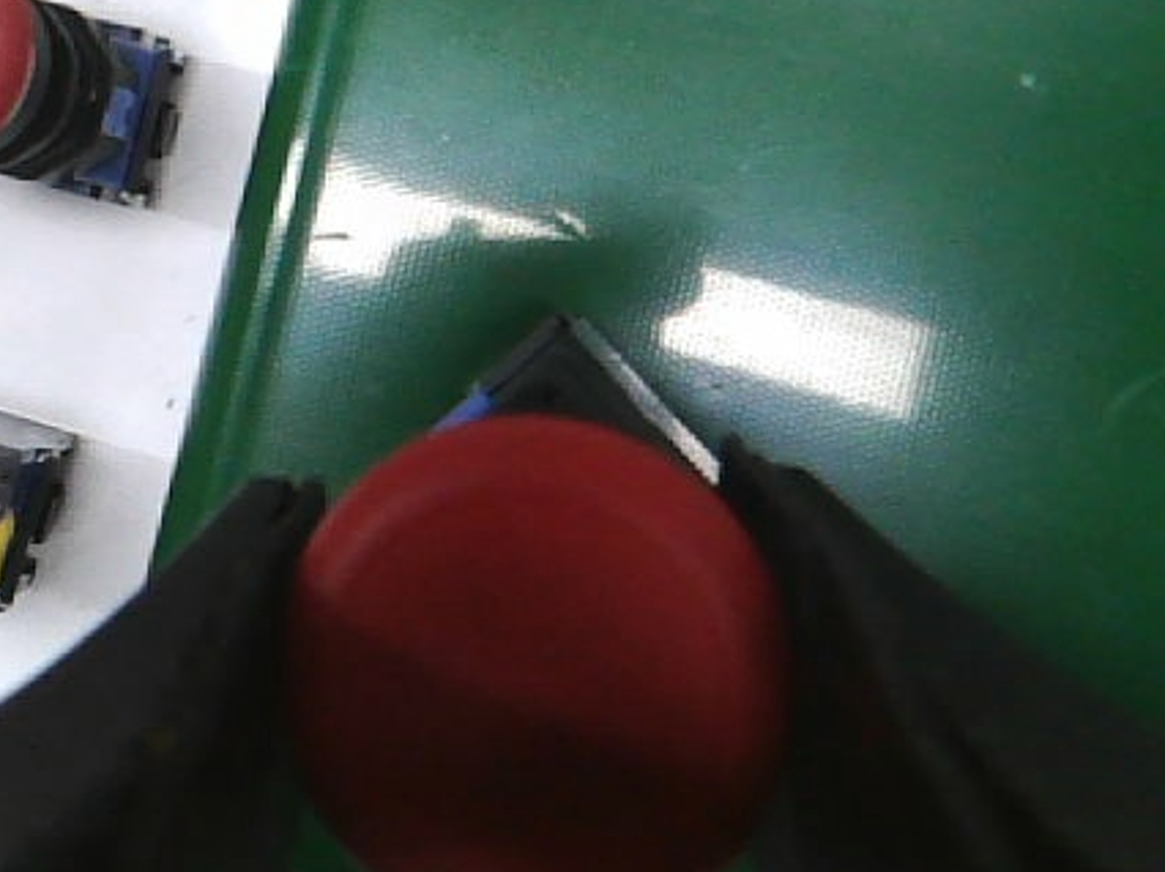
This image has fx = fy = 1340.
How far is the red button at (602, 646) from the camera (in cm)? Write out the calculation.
Actual size ≈ 3.8 cm
Opposite edges: (300, 756), (772, 585)
Size in the image = √((772 − 300)² + (756 − 585)²) = 502 px
Depth = focal length × actual size ÷ size in the image = 1340 × 3.8 ÷ 502 = 10.1 cm
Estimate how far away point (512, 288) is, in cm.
17.2
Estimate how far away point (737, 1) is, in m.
0.17
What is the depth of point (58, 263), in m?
0.24
